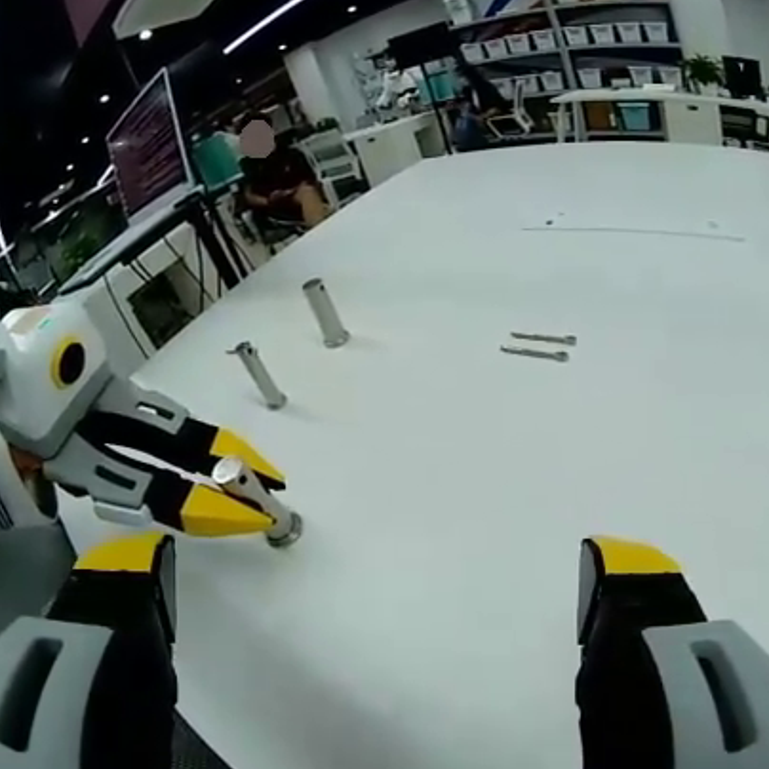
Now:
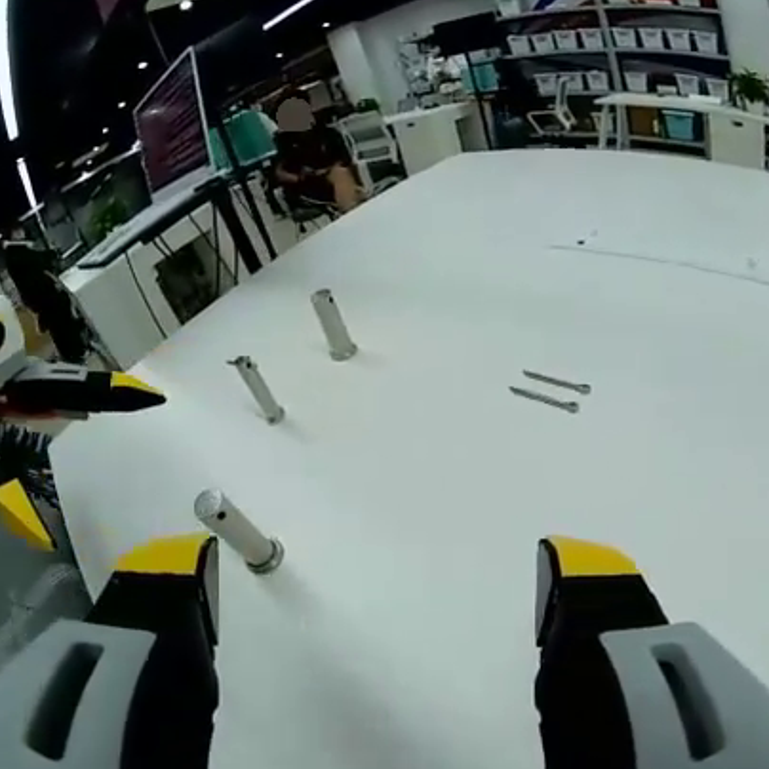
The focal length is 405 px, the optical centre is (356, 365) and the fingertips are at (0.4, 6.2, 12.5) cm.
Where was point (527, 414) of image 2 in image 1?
[517, 371]
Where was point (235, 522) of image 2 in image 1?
[254, 489]
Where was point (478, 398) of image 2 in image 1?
[471, 362]
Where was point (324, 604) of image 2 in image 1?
[347, 575]
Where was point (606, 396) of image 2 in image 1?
[591, 348]
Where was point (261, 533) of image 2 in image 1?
[281, 505]
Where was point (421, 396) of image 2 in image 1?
[417, 367]
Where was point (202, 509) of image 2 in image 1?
[223, 473]
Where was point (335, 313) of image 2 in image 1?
[327, 300]
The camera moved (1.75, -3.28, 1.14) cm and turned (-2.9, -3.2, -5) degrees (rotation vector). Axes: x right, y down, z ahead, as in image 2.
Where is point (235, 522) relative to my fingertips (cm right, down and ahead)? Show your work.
In image 1: (254, 489)
Lens distortion: too large to triangulate
Depth by eye ≈ 19.9 cm
Right of the camera ≈ -6.5 cm
Down from the camera ≈ 8.5 cm
From the fingertips = (right, down, depth) - fingertips = (-6.5, 8.5, 19.9) - (0.4, 6.2, 12.5) = (-6.9, 2.3, 7.4) cm
Between the fingers? no
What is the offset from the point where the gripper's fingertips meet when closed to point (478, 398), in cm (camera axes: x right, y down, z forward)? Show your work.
In image 1: (471, 362)
Lens distortion: small
Corrected for the turn = (471, 362) rotated by (2.9, 3.2, 5) degrees = (497, 352)
Parallax in y = 352 - 398 = -46 px
Pixels from centre = 352 - 365 = -13 px
Depth = (focal length × move down - pixels from centre × move ahead) / parallax = (405 × (-3.28) - (-13) × 1.14) / (-46) = (-1328.4 - (-14.82)) / (-46) = -1313.58 / (-46) = 28.6 cm
Right of the camera ≈ 9.0 cm
Down from the camera ≈ 2.5 cm
From the fingertips = (right, down, depth) - fingertips = (9.0, 2.5, 28.6) - (0.4, 6.2, 12.5) = (8.6, -3.7, 16.1) cm
Between the fingers? no
